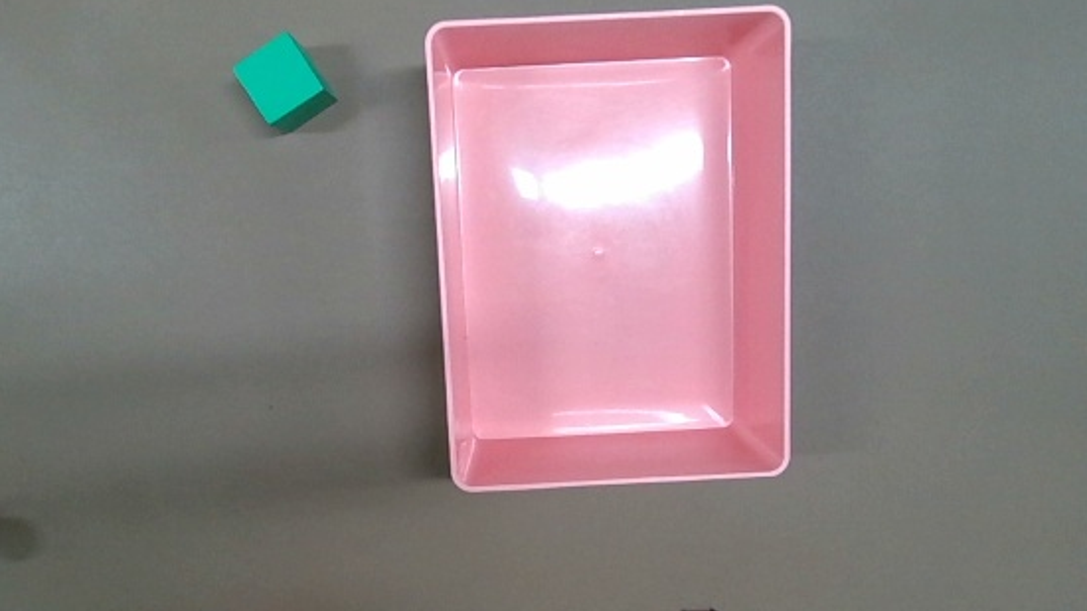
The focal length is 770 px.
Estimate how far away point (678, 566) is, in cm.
65.9
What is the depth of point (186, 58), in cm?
59.9
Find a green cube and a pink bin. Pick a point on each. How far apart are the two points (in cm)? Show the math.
Green cube: pixel (279, 76), depth ≈ 55.4 cm
Pink bin: pixel (613, 153), depth ≈ 60.8 cm
Offset in the image plane ≈ 25.4 cm
Depth offset = 60.8 - 55.4 = 5.4 cm
Total distance = √(offset in the image plane² + depth offset²) = √(25.4² + 5.4²) = 26.0 cm
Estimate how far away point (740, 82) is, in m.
0.581
